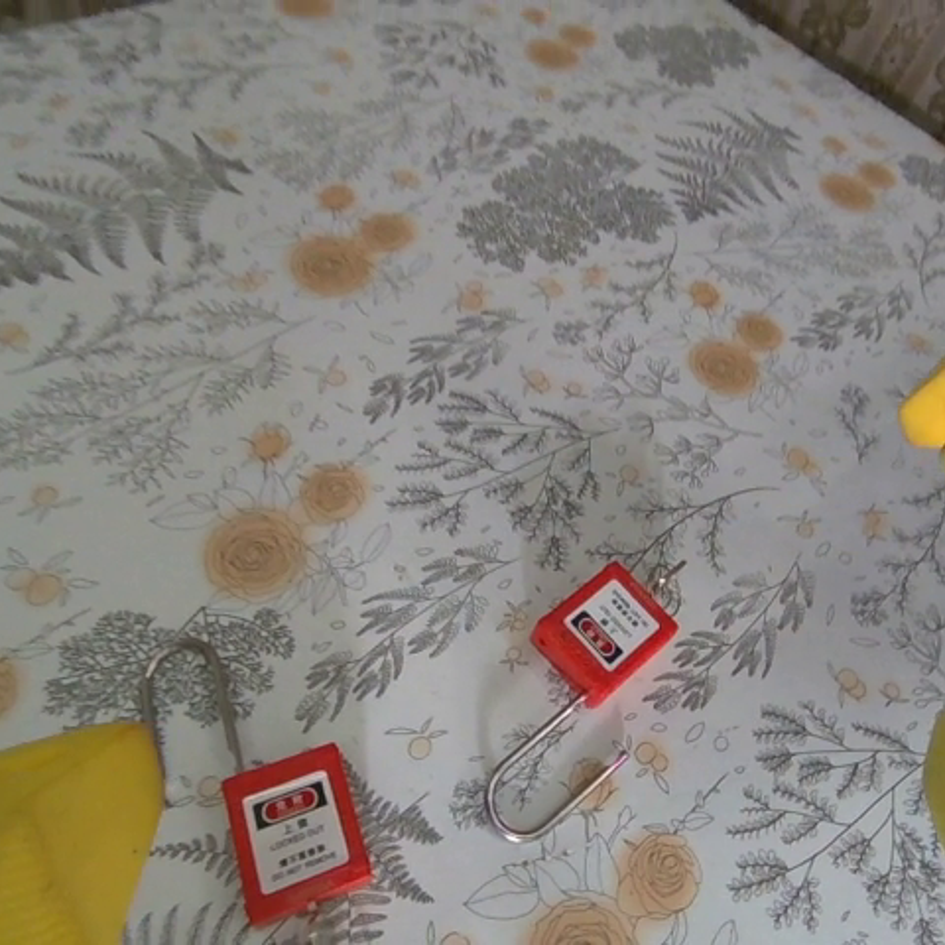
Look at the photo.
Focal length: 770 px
- How far is the fingertip position from the padlock at (304, 857)? Tell me briefly.
- 18 cm from the fingertips.
